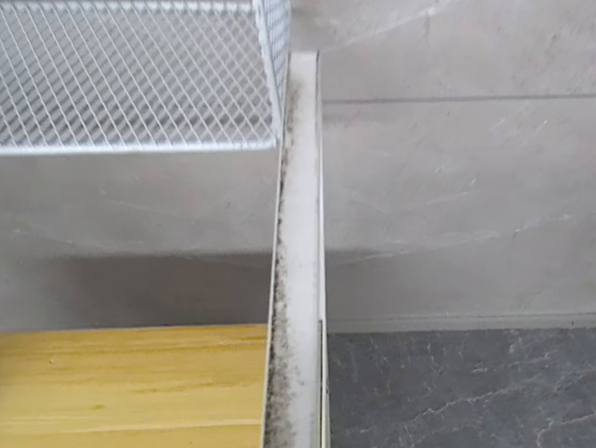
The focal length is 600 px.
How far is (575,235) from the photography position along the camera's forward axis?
0.503 metres

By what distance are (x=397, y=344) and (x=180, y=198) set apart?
230 millimetres

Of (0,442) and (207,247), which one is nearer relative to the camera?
(0,442)

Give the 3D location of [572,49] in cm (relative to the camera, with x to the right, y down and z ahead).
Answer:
(18.2, -10.5, 39.2)

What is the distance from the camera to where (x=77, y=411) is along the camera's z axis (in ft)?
0.999

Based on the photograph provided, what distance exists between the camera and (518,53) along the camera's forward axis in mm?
397

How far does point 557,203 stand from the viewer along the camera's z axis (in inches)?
18.87

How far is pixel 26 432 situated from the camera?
0.300m

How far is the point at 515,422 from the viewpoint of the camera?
492 millimetres

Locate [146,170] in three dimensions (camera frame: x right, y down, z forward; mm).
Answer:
(-111, -34, 481)

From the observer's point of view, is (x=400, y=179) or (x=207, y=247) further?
(x=207, y=247)

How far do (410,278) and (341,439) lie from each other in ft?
0.493

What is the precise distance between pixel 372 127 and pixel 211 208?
148mm

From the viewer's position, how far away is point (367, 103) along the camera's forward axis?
0.430 m

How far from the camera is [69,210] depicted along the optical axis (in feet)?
1.681

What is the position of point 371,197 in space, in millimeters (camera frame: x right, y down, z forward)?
(61, -18, 486)

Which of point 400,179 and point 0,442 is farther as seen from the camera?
point 400,179

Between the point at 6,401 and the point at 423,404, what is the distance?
331mm

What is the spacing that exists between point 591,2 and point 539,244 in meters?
0.204

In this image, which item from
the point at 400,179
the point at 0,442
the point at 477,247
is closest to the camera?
the point at 0,442

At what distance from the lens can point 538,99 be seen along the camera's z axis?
41.8 cm

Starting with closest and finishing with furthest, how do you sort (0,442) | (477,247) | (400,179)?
1. (0,442)
2. (400,179)
3. (477,247)

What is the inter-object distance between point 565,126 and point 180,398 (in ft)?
1.055
